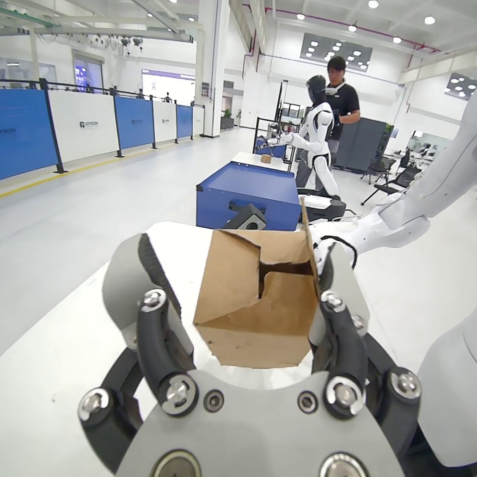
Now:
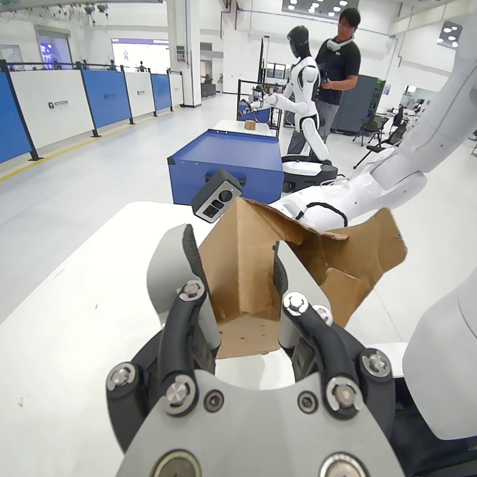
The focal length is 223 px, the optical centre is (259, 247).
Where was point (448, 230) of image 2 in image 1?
[453, 270]
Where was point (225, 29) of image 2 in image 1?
[247, 71]
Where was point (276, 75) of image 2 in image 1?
[290, 114]
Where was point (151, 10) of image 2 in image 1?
[182, 48]
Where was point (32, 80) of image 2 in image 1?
[67, 100]
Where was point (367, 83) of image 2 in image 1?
[376, 127]
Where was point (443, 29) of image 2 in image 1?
[450, 80]
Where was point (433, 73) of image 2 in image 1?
[440, 120]
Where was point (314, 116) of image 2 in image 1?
[326, 155]
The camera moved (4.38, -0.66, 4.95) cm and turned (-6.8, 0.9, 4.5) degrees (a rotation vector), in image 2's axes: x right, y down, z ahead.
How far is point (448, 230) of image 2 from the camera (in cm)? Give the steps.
Same point in image 1: (453, 270)
Lens distortion: too large to triangulate
Estimated depth ≈ 229.7 cm
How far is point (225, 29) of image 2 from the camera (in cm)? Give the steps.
Same point in image 1: (247, 71)
Lens distortion: too large to triangulate
Estimated depth ≈ 564.0 cm
